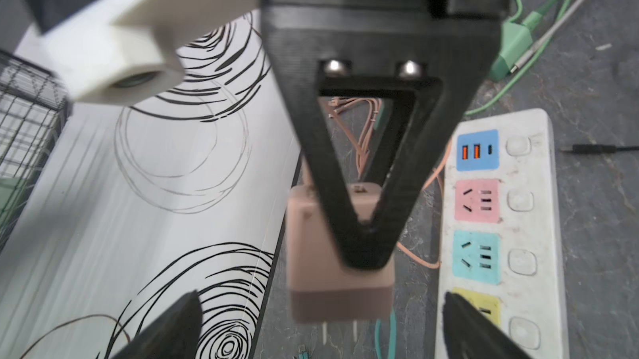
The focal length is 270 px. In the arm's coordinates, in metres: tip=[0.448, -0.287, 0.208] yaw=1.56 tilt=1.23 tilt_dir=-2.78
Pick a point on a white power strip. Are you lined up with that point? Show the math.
White power strip: at (501, 232)
Spot straight below the gripper: (332, 302)
Error right in the image ≈ 0.028 m
Error up in the image ≈ 0.055 m
Image right, in the arm's axes = (cos(yaw), sin(yaw)) = (cos(1.56), sin(1.56)) = (0.011, 1.000)
Image up, in the arm's axes = (-sin(yaw), cos(yaw)) = (-1.000, 0.011)
Move = error right × image right + error up × image up = 0.028 × (0.011, 1.000) + 0.055 × (-1.000, 0.011) = (-0.055, 0.029) m
New position = tip + move = (0.448, -0.287) + (-0.055, 0.029) = (0.393, -0.258) m
Distance to move = √((-0.055)² + 0.029²) = 0.062 m
Lined up (within 0.02 m)? 0.062 ≥ 0.02, so no
